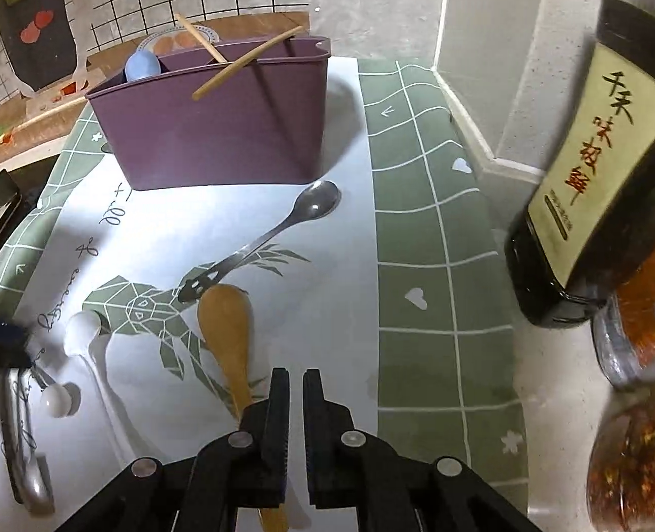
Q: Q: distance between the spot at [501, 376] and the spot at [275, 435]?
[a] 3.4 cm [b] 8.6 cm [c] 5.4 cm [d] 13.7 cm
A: d
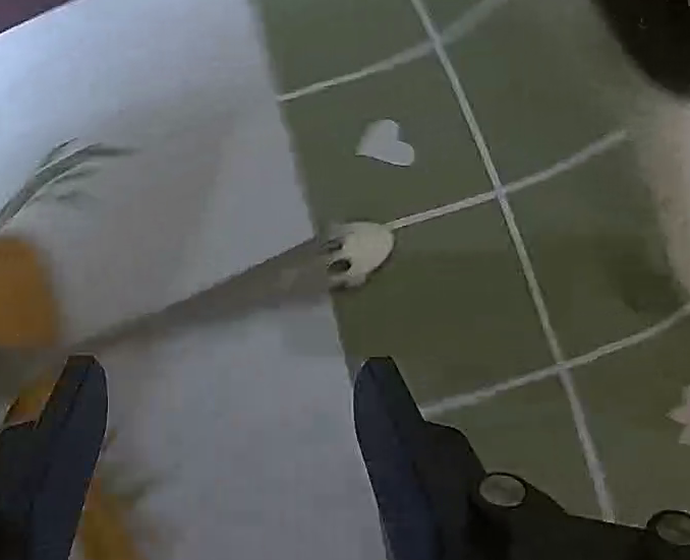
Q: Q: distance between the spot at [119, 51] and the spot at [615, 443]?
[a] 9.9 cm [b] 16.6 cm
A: b
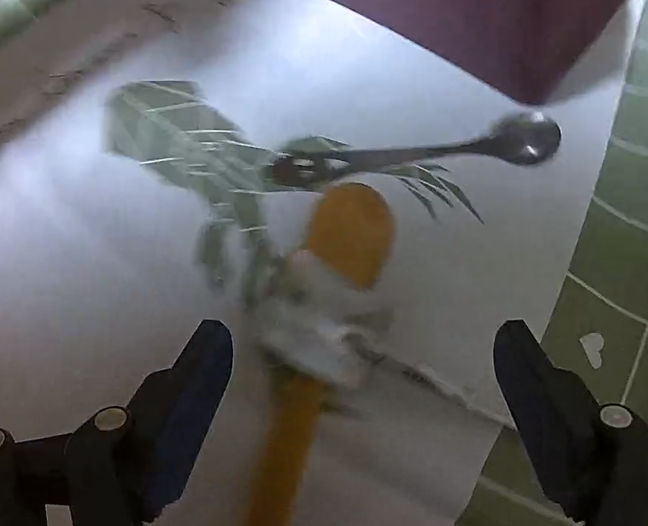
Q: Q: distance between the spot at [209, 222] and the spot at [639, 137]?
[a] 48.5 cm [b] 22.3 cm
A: b
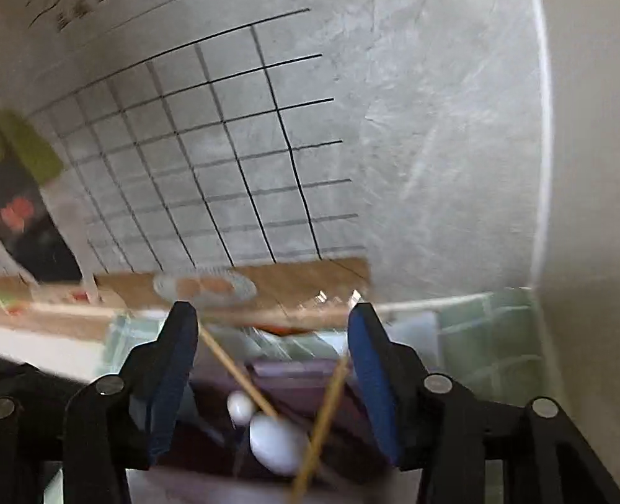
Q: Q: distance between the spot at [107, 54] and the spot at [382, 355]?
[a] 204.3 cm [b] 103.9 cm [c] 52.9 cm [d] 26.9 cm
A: d
